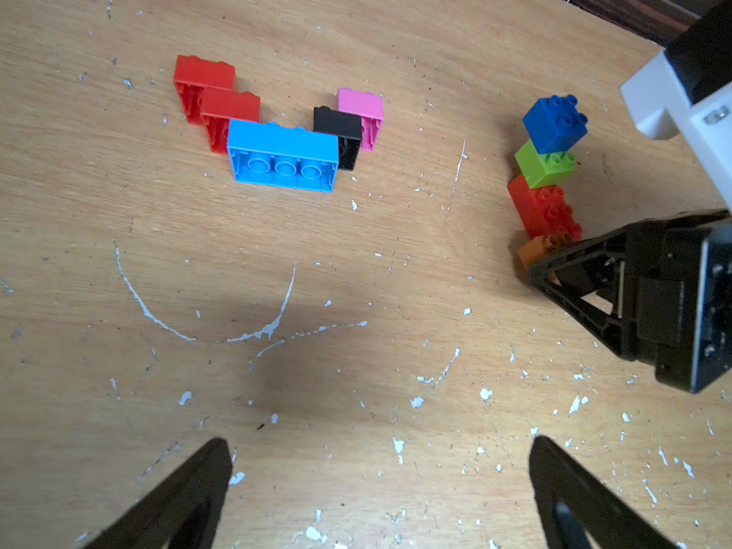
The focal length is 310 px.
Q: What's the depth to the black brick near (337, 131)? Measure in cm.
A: 19.9cm
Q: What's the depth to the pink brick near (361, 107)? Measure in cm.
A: 21.0cm
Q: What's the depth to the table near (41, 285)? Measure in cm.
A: 16.1cm
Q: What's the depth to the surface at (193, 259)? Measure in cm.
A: 18.3cm
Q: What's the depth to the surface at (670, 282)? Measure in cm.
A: 12.2cm
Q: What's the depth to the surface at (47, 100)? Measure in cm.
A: 19.0cm
